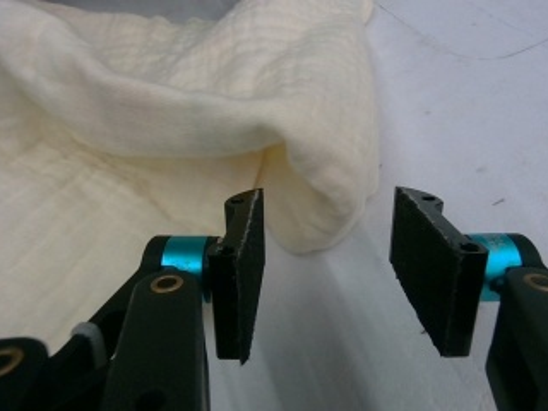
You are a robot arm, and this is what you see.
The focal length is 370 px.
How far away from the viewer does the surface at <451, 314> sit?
Around 6.9 centimeters.
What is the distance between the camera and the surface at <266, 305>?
Around 11.9 centimeters.
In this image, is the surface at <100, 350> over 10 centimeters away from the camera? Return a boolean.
False
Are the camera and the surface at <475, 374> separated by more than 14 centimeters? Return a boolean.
False
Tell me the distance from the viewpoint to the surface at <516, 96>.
Around 14.7 centimeters.
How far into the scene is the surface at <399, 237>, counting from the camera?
Around 9.2 centimeters.
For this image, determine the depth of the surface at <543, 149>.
Around 13.1 centimeters.
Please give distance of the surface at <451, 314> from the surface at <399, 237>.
Around 2.6 centimeters.
